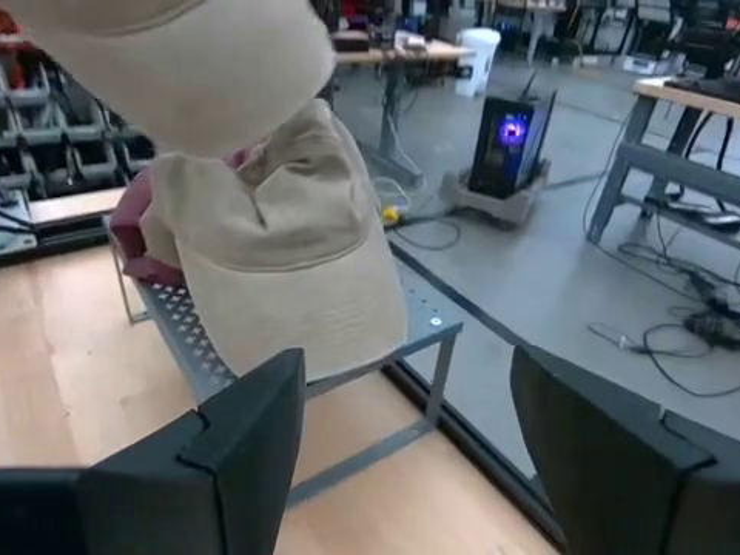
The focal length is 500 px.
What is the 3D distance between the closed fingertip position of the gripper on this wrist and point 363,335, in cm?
24.0

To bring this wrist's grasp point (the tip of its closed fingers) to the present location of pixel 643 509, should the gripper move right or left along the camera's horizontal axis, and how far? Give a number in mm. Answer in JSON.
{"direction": "right", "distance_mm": 28}

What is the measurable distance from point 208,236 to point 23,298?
408 mm

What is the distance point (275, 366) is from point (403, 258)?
232.0 cm

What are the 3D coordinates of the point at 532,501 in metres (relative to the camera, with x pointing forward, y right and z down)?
(0.427, 0.140, 0.194)

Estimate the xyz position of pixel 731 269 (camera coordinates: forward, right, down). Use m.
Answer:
(2.517, 1.823, -0.042)

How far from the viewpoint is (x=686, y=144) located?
274.2 cm

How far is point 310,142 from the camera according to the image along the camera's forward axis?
359 millimetres

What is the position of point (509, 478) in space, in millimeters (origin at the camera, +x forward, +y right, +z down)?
(444, 125, 180)

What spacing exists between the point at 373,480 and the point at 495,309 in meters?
1.755

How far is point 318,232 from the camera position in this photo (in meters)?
0.336

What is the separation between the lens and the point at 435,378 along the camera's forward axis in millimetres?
484

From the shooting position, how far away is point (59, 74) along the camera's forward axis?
1.962 meters

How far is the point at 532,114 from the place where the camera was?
2.469m

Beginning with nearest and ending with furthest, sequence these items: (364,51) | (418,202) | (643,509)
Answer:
(643,509)
(364,51)
(418,202)

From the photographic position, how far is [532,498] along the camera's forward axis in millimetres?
428

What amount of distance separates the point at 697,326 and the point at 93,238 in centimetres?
228.3

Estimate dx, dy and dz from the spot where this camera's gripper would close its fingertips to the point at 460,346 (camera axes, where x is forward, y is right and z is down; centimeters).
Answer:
(177.9, 33.2, 24.2)

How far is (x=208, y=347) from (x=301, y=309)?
84mm

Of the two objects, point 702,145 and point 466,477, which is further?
point 702,145

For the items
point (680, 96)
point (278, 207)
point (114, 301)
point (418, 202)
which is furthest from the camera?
point (418, 202)

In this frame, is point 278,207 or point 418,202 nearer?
point 278,207

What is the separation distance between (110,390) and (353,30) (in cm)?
275.5

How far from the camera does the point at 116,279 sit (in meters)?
0.654

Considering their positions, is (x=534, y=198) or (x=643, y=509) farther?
(x=534, y=198)

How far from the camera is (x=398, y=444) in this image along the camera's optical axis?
479mm

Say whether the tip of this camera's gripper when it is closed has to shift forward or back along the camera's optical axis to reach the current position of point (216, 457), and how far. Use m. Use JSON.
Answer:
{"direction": "back", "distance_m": 0.050}
